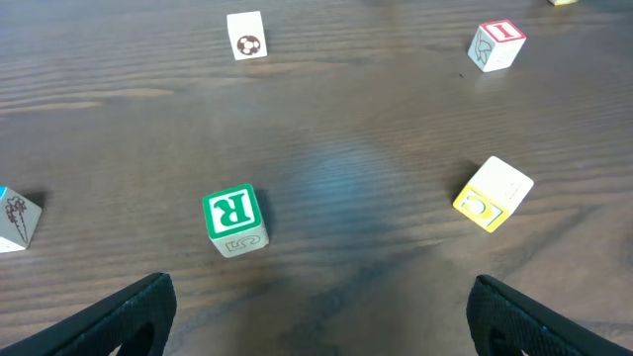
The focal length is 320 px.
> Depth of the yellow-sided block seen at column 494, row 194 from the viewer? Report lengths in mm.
Maybe 188 mm.
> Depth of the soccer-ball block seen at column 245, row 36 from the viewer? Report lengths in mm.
Maybe 286 mm.
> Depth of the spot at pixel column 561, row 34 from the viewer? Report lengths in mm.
Maybe 324 mm.
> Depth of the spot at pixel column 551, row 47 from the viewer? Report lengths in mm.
Maybe 312 mm.
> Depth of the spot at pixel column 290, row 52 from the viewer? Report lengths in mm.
Maybe 310 mm.
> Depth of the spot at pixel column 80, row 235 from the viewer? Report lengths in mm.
Maybe 209 mm.
